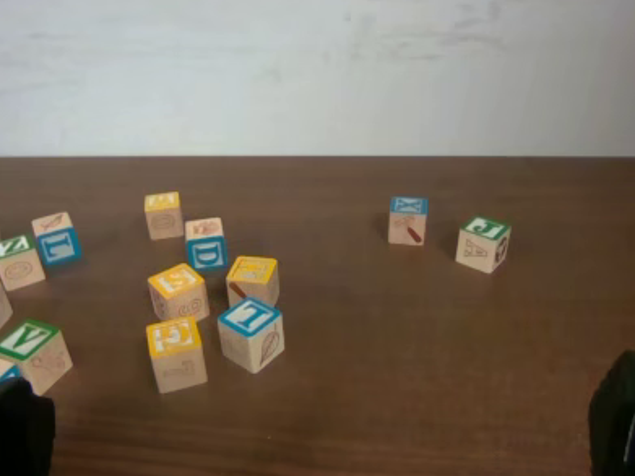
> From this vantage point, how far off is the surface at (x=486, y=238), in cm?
It's about 40.9 centimetres away.
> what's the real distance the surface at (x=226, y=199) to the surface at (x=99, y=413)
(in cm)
I get 27.4 centimetres.
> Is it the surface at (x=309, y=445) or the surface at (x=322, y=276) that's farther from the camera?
It's the surface at (x=322, y=276).
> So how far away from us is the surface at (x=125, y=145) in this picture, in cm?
Close to 63.3 centimetres.
